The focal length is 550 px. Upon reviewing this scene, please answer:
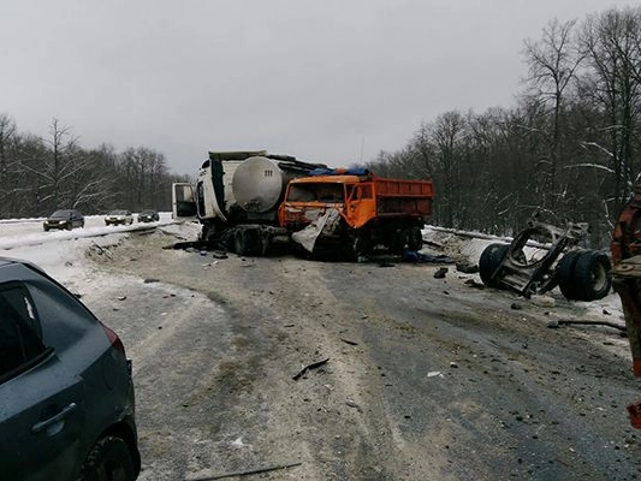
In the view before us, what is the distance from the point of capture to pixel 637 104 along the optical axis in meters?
36.4

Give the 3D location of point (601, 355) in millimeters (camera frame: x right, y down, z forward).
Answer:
(3281, 1339, 6399)

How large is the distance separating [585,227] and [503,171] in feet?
155

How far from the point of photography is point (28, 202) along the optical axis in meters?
68.1

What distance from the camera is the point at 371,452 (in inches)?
155

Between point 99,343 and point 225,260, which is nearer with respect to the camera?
point 99,343

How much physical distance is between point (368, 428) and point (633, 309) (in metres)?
2.34

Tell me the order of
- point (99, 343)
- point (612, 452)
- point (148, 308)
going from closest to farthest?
point (99, 343) → point (612, 452) → point (148, 308)

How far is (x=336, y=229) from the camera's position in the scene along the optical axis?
15.3 m

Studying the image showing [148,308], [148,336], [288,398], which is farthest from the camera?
[148,308]

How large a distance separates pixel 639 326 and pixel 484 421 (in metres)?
2.16

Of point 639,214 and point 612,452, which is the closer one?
point 639,214

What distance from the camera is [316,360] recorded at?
611 cm

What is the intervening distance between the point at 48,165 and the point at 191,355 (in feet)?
230

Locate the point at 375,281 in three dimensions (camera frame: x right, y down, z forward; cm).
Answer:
(119, 89, 1180)

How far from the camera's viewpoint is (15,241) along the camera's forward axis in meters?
13.0

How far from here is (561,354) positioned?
6.45 m

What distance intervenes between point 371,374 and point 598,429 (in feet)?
6.98

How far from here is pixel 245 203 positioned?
1853 centimetres

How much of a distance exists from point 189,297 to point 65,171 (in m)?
68.0

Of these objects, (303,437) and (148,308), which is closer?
(303,437)

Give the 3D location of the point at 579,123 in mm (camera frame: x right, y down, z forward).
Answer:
(19246, -8728, 40855)

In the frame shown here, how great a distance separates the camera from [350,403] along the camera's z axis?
4.86 m
